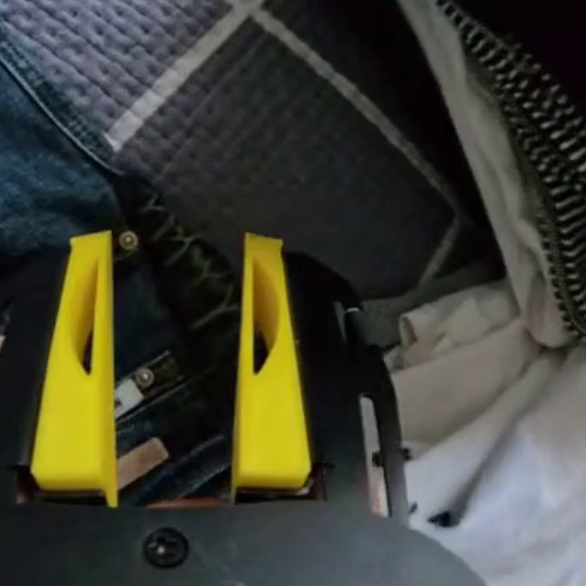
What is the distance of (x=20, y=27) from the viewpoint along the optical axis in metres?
0.140

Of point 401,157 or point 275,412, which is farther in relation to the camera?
point 401,157

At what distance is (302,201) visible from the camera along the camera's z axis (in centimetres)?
19.7

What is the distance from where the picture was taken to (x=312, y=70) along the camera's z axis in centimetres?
19.7

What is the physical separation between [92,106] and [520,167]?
7.82 inches

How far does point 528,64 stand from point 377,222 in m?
0.109

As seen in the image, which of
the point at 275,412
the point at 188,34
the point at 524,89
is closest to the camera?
the point at 275,412

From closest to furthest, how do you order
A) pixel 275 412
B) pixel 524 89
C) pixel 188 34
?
pixel 275 412, pixel 524 89, pixel 188 34

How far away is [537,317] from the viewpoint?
17.9 centimetres

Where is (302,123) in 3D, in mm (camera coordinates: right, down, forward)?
(7, -86, 195)

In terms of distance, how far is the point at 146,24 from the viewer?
0.165 metres

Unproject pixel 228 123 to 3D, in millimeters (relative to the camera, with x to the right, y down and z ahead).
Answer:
(-30, -83, 182)

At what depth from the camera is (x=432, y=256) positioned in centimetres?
22.3

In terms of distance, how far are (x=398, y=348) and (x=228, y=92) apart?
0.494 feet

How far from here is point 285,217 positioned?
0.194 metres

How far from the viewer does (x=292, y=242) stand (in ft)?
0.641

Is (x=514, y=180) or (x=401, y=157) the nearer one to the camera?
(x=514, y=180)

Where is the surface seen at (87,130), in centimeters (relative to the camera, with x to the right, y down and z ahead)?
(-9.2, -7.4, 15.4)

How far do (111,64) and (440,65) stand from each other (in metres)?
0.159

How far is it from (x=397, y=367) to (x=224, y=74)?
16.6 centimetres

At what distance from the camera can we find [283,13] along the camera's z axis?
19.0 cm

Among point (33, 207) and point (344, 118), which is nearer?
point (33, 207)

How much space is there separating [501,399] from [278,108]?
0.573 feet
